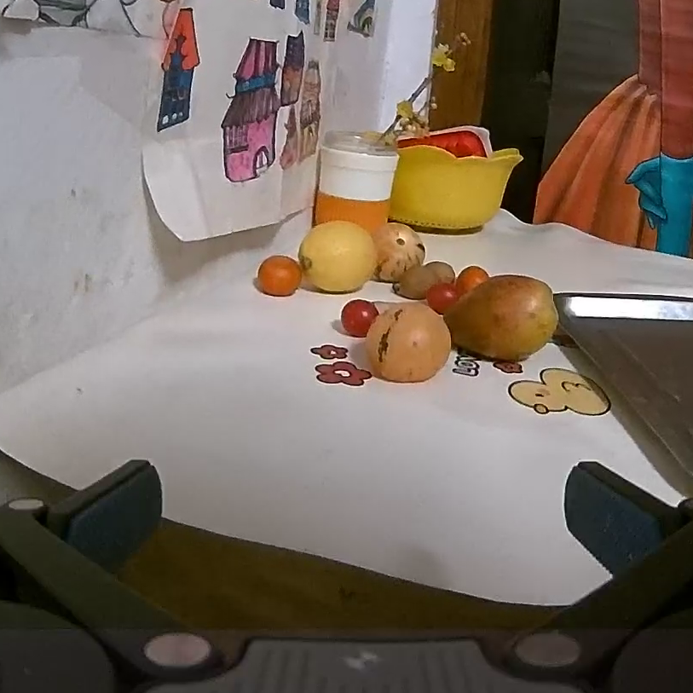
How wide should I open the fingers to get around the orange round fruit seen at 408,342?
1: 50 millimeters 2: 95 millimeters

1

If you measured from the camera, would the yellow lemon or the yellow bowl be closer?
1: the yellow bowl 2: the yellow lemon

2

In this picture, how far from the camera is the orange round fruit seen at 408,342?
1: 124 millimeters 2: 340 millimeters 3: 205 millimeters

2

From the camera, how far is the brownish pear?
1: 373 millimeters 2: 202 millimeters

1

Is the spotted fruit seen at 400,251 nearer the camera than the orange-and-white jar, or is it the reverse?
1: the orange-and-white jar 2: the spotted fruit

2

